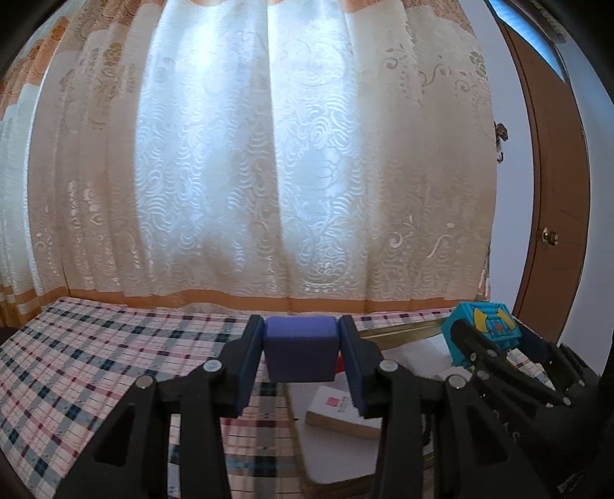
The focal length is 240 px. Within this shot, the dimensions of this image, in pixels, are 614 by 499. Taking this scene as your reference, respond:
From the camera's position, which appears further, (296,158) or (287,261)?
(287,261)

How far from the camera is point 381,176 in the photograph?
14.96 inches

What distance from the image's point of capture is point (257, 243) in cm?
38.9

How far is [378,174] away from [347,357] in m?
0.37

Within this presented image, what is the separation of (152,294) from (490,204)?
0.74m

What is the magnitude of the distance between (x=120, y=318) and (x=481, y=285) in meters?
0.86

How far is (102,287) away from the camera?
1.312 ft

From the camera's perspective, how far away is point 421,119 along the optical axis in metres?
0.32

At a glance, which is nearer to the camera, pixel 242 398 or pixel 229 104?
pixel 242 398

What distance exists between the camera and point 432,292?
17.53 inches

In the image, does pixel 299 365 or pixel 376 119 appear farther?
pixel 376 119

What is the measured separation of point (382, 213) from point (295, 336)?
13.94 inches

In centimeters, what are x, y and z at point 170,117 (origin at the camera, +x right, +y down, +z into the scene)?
(-23.5, -26.3, 31.6)

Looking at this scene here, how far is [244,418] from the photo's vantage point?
8.40 inches

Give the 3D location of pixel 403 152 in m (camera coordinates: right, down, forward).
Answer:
(0.182, -0.194, 0.354)

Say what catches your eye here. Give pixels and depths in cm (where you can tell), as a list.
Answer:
- plaid desk [96, 357]
- plain purple block [300, 348]: 10.4 cm

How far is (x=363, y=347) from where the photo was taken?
0.284 ft

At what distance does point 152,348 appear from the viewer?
0.30 meters
